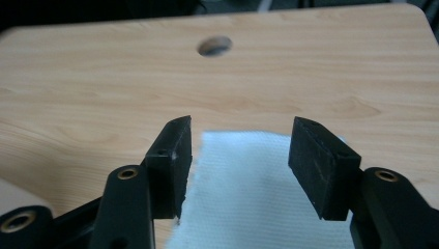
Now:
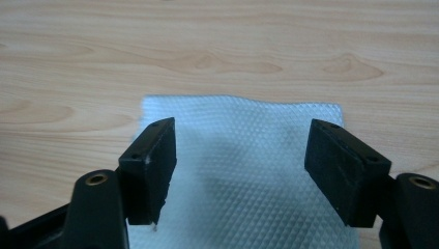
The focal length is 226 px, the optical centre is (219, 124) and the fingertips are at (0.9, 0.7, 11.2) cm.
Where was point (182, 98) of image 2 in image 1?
[229, 132]
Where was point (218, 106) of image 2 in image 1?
[256, 138]
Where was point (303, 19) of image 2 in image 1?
[317, 70]
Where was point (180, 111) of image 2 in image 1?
[229, 142]
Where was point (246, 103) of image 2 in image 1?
[275, 136]
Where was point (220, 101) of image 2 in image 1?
[256, 134]
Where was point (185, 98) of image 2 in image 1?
[232, 132]
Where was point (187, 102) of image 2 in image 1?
[233, 135]
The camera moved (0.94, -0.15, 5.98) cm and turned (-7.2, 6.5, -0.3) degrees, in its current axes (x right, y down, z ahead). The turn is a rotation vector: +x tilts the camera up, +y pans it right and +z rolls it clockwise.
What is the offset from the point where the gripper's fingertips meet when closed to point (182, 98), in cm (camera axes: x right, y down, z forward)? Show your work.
Match in image 1: (229, 132)
Lens distortion: small
Without the rotation = (229, 132) rotated by (7.2, -6.5, 0.3) degrees = (203, 103)
Parallax in x = 203 - 182 = 21 px
Pixels from centre = 203 - 219 = -16 px
Depth = (focal length * move right - pixels from centre * move ahead) / parallax = (226 * 0.94 - (-16) * 5.98) / 21 = (212.44 - (-95.68)) / 21 = 308.12 / 21 = 14.7 cm
Right of the camera = (x - centre x) * depth / focal length = (182 - 219) * 14.7 / 226 = -2.4 cm
Down from the camera = (y - centre y) * depth / focal length = (98 - 124) * 14.7 / 226 = -1.7 cm
Offset = (right, down, depth) - fingertips = (-2.4, -1.7, 14.7) - (0.9, 0.7, 11.2) = (-3.3, -2.4, 3.5) cm
If I closed now, would that point be between the fingertips? no
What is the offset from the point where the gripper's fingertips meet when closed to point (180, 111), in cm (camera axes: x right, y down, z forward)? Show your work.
Match in image 1: (229, 142)
Lens distortion: small
Without the rotation = (229, 142) rotated by (7.2, -6.5, 0.3) degrees = (203, 114)
Parallax in x = 203 - 180 = 23 px
Pixels from centre = 203 - 219 = -16 px
Depth = (focal length * move right - pixels from centre * move ahead) / parallax = (226 * 0.94 - (-16) * 5.98) / 23 = (212.44 - (-95.68)) / 23 = 308.12 / 23 = 13.4 cm
Right of the camera = (x - centre x) * depth / focal length = (180 - 219) * 13.4 / 226 = -2.3 cm
Down from the camera = (y - centre y) * depth / focal length = (111 - 124) * 13.4 / 226 = -0.8 cm
Offset = (right, down, depth) - fingertips = (-2.3, -0.8, 13.4) - (0.9, 0.7, 11.2) = (-3.2, -1.5, 2.2) cm
If I closed now, would that point be between the fingertips? no
